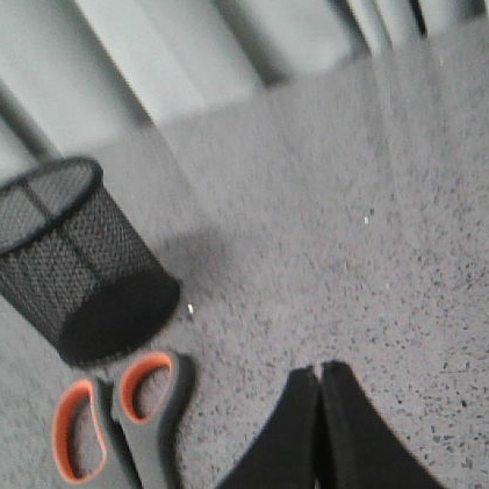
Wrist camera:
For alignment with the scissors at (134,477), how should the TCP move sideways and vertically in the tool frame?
Left 3.3in, then down 4.5in
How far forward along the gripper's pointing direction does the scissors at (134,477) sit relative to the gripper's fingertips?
Approx. 4.3in
